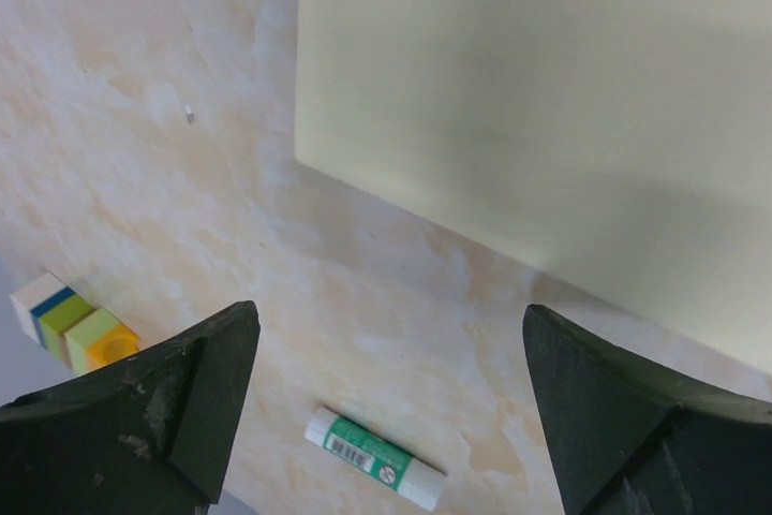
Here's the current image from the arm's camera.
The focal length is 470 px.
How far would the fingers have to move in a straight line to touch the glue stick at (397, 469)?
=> Roughly 132 mm
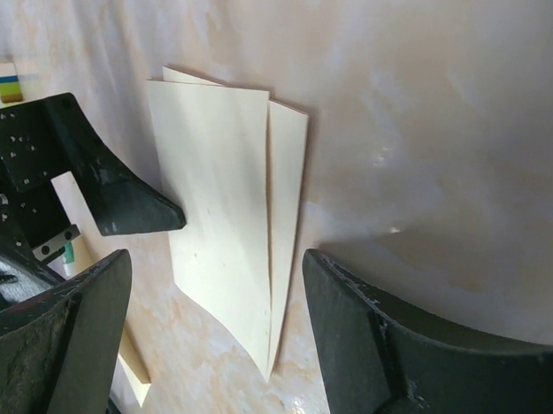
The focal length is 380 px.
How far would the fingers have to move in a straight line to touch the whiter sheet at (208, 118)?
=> Roughly 72 mm
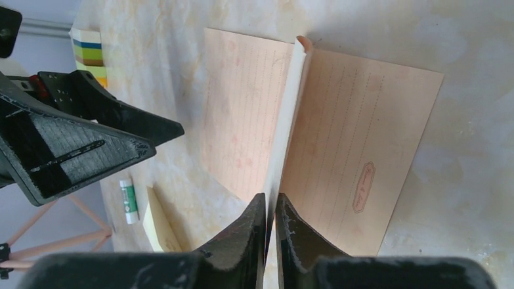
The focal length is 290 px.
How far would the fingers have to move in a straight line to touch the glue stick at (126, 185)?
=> Roughly 445 mm
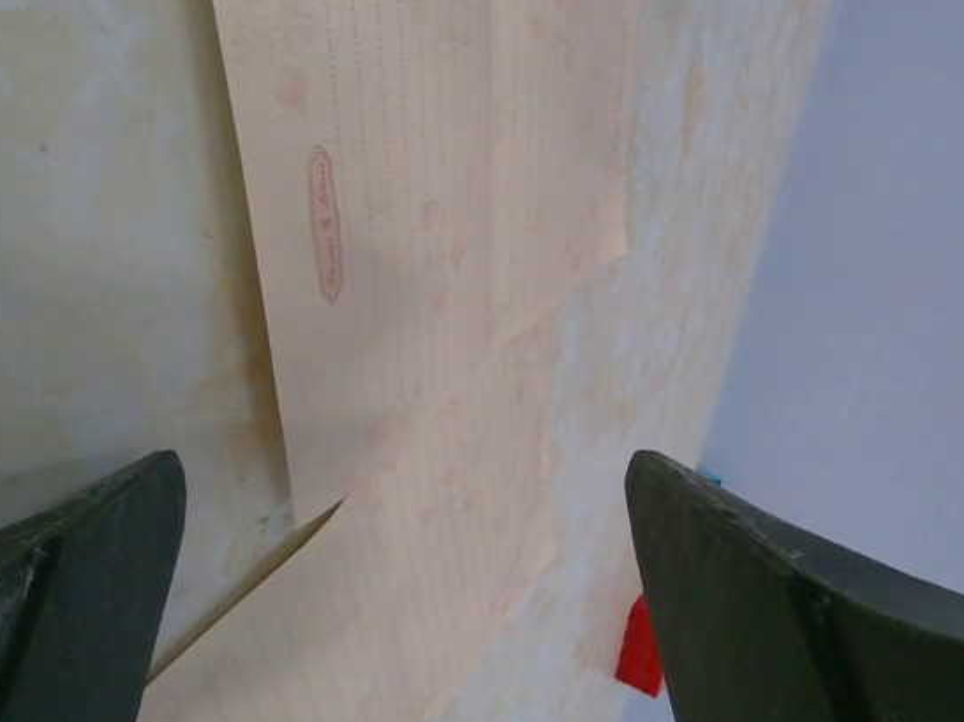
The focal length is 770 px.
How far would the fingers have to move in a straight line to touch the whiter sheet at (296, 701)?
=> Roughly 103 mm
